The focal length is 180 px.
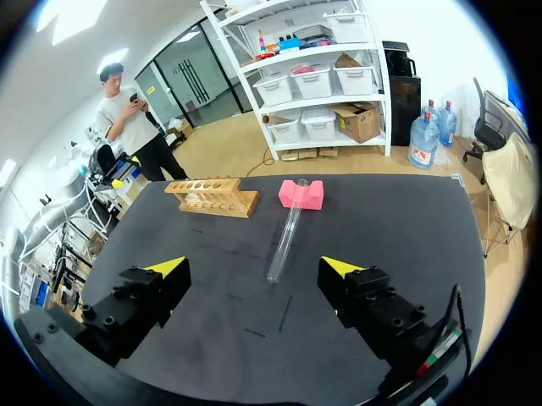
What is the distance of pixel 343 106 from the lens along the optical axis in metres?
1.274

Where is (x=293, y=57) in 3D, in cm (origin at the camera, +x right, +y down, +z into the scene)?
(25.2, -103.3, 100.3)

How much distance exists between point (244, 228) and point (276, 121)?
4.804 ft

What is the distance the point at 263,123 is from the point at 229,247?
139.7 centimetres

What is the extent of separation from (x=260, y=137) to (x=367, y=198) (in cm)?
224.4

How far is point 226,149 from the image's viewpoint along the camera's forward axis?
2528mm

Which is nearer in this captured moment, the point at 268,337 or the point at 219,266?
the point at 268,337

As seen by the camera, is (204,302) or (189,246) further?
(189,246)

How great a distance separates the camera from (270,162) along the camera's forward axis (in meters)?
1.870

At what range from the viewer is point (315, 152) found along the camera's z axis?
64.35 inches

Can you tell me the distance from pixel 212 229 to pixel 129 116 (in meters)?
1.279

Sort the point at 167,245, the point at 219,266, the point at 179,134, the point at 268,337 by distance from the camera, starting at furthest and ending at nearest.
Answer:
the point at 179,134, the point at 167,245, the point at 219,266, the point at 268,337

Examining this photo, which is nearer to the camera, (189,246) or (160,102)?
(189,246)

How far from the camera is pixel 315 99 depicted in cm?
120.3

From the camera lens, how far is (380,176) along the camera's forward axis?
32.4cm

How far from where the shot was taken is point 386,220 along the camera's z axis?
259mm

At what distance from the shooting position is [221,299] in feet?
0.896

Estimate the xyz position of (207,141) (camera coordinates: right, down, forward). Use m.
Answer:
(-0.957, -1.018, 3.088)

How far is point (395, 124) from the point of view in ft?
3.865

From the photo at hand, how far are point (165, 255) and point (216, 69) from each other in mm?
3699

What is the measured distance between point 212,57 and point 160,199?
3448 millimetres

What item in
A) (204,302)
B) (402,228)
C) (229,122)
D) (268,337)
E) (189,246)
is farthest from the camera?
(229,122)

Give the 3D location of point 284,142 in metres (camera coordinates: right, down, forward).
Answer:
(0.245, -0.538, 1.700)
